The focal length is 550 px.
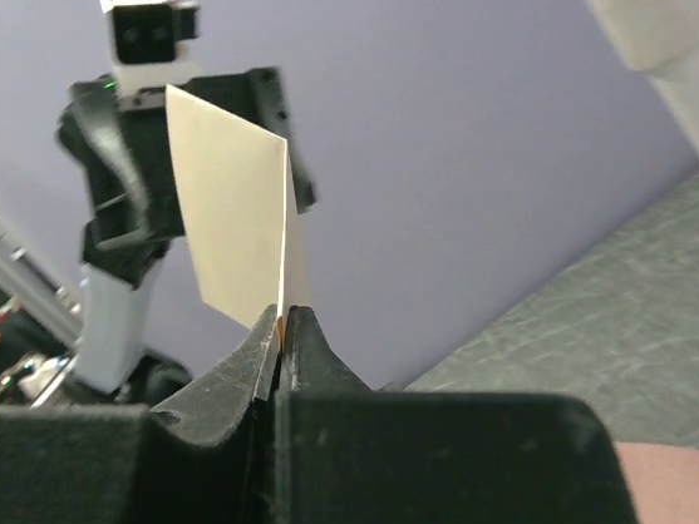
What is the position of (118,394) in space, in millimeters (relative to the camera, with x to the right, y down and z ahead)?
(-257, 147, 591)

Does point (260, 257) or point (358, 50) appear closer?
point (260, 257)

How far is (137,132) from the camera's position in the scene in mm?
344

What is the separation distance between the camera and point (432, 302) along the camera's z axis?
895 millimetres

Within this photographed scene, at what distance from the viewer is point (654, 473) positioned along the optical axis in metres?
0.546

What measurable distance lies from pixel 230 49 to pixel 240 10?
53 mm

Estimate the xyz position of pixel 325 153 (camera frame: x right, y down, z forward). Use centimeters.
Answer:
(-3.6, -16.0, 79.7)

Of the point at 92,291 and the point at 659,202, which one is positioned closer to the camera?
the point at 92,291

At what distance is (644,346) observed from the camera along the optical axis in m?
0.671

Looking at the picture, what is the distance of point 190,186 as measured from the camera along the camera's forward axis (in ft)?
0.607

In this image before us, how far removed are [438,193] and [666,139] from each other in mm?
363

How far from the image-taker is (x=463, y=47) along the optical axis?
0.776 metres

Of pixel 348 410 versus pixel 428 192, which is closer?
pixel 348 410

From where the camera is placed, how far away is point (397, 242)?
33.71 inches

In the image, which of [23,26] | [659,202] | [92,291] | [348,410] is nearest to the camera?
[348,410]

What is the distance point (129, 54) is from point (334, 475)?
36.8cm

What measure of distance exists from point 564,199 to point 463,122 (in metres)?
0.208

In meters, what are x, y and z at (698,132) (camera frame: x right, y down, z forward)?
(0.147, -0.055, 0.237)

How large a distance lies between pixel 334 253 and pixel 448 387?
0.268 m

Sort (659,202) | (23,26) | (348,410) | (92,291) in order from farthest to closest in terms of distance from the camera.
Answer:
(659,202), (23,26), (92,291), (348,410)

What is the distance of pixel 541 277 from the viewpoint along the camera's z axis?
902 mm

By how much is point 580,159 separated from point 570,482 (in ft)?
2.966

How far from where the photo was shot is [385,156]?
2.659 feet
